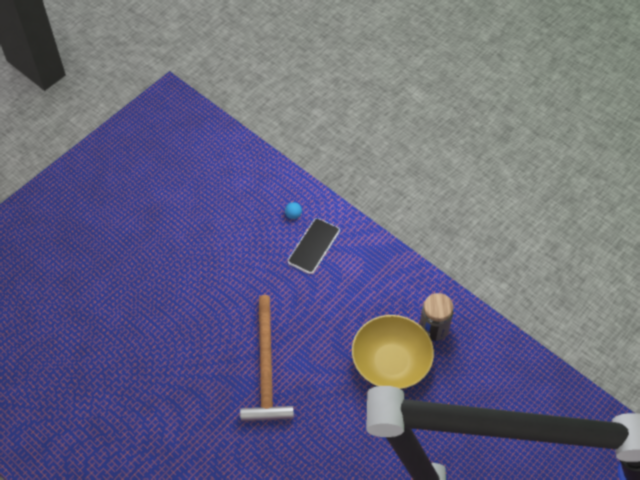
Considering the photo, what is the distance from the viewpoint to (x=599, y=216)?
343.4cm

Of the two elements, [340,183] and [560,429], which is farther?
[340,183]

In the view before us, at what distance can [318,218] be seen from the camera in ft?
7.940

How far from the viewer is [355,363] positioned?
2.181 m

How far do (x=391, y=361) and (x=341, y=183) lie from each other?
1.353 metres

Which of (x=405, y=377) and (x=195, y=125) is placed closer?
(x=405, y=377)

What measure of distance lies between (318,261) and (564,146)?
60.93 inches

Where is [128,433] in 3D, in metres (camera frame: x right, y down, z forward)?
(-0.401, 0.405, 2.144)

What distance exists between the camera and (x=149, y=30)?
386.5cm

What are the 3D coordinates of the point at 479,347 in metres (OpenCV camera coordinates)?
(0.351, 0.236, 2.253)

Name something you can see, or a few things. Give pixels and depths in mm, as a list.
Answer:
- hammer [266,373]: 2190 mm
- bowl [392,351]: 2242 mm

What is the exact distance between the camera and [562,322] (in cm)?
322.4

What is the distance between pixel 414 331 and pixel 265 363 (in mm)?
332

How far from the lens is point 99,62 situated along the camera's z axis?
12.403 feet

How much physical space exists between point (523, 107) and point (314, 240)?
156.5 centimetres

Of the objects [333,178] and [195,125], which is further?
[333,178]

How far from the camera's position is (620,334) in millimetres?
3203

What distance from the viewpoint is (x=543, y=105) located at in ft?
12.086
